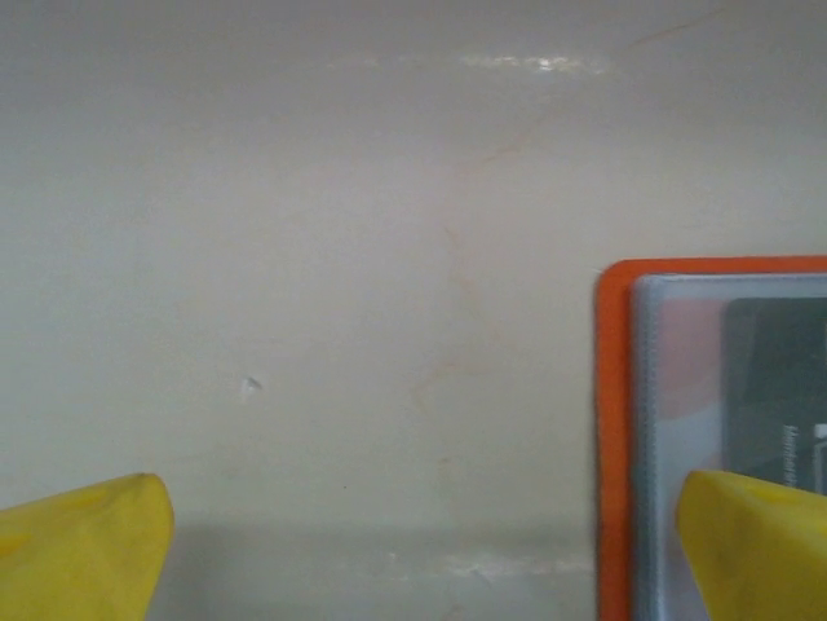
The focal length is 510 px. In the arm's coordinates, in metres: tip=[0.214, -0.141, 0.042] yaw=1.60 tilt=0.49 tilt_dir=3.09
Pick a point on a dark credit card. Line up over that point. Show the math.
Dark credit card: pixel (773, 388)
Spot straight below the gripper: (417, 459)
Error right in the image ≈ 0.086 m
Error up in the image ≈ 0.017 m
Image right, in the arm's axes = (cos(yaw), sin(yaw)) = (cos(1.60), sin(1.60)) = (-0.029, 1.000)
Image up, in the arm's axes = (-sin(yaw), cos(yaw)) = (-1.000, -0.029)
Move = error right × image right + error up × image up = 0.086 × (-0.029, 1.000) + 0.017 × (-1.000, -0.029) = (-0.019, 0.086) m
Goal = tip + move = (0.214, -0.141) + (-0.019, 0.086) = (0.195, -0.055) m
Distance to move = √((-0.019)² + 0.086²) = 0.088 m
Already lined up (within 0.02 m)? 0.088 ≥ 0.02, so no
